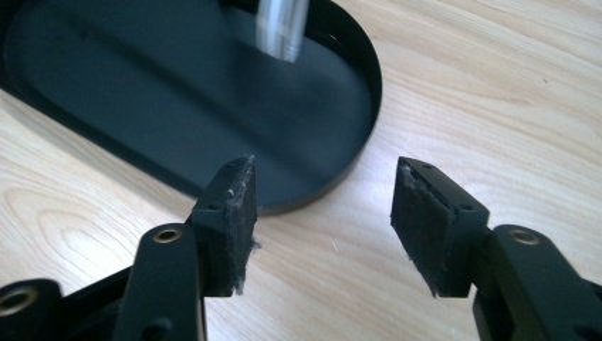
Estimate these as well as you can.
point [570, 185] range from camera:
18.9 cm
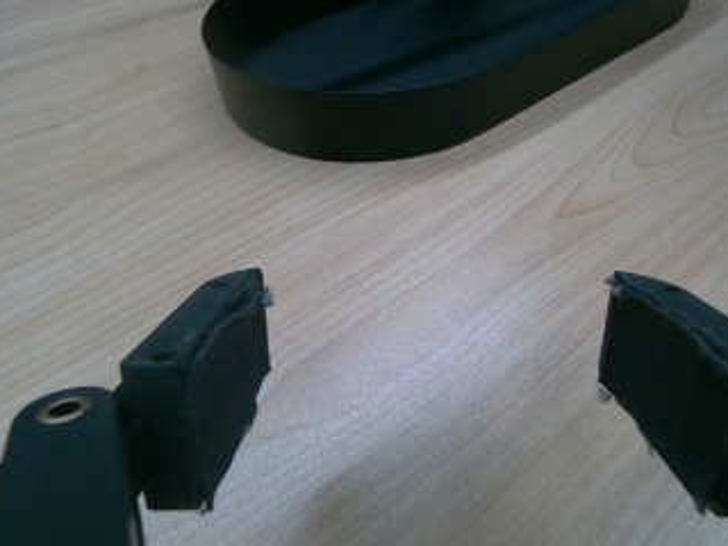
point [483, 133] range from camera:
20.9 cm
